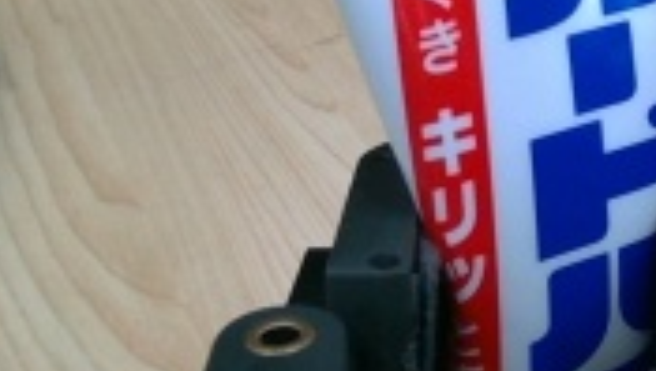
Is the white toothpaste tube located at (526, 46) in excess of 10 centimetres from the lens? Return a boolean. false
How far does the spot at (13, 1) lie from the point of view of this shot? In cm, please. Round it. Roughly 45 centimetres from the viewpoint.
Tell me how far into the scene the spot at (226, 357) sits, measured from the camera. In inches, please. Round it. Estimated at 3 inches.
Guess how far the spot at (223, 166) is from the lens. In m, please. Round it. Its depth is about 0.37 metres.
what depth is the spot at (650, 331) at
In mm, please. Somewhere near 87 millimetres.
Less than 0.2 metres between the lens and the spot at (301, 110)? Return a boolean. false
